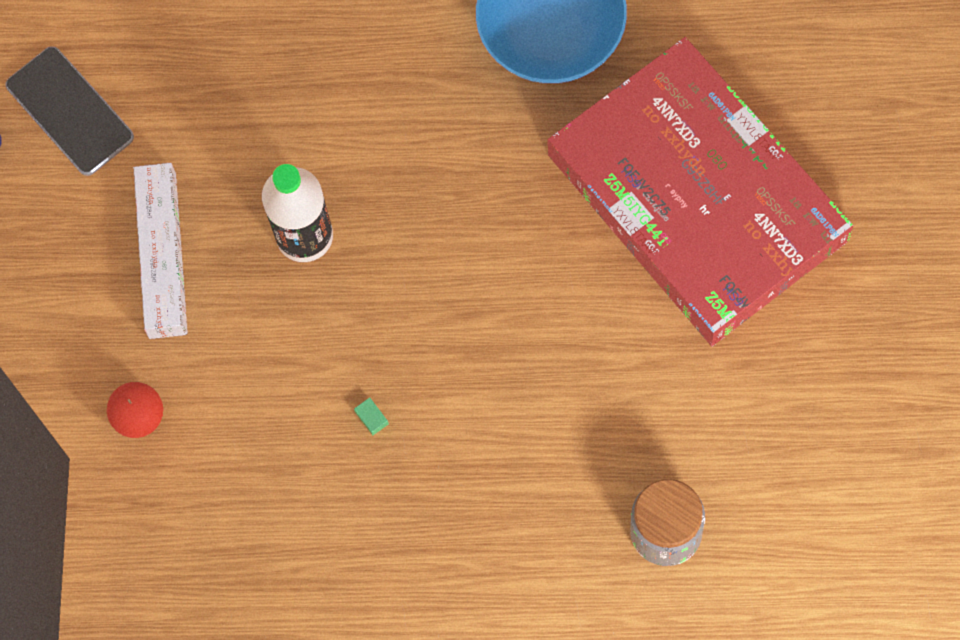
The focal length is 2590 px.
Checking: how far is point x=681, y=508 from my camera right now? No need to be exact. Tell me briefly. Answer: From where the picture was taken, point x=681, y=508 is about 9 feet away.
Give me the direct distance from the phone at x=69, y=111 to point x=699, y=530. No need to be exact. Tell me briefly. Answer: The distance of the phone at x=69, y=111 from point x=699, y=530 is about 3 feet.
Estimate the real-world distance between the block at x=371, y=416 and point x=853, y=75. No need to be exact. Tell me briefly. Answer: The estimated distance from point x=853, y=75 to the block at x=371, y=416 is 2 feet.
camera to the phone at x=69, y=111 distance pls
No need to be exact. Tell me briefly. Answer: In this image, the depth of the phone at x=69, y=111 is roughly 10 feet.
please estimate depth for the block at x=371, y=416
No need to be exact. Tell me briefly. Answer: The block at x=371, y=416 has a depth from the camera of 10 feet.
